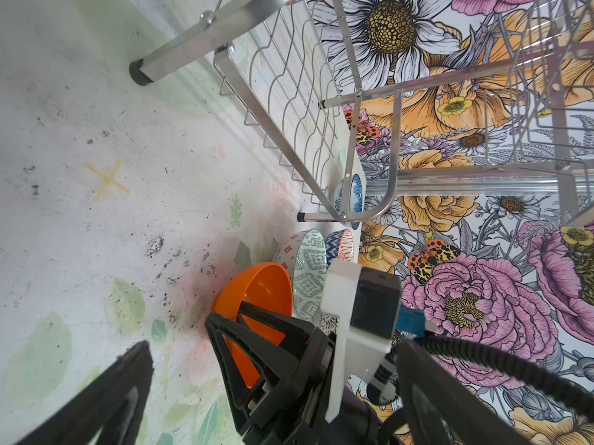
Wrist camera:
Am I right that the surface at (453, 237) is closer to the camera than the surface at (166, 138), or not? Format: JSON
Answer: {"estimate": false}
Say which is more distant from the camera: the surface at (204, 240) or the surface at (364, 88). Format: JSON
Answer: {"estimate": "surface at (364, 88)"}
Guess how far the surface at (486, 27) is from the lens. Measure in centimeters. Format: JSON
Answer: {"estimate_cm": 46.2}
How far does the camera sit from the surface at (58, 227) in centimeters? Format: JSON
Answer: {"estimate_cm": 14.1}
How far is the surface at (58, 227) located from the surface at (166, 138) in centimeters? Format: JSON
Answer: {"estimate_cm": 10.0}
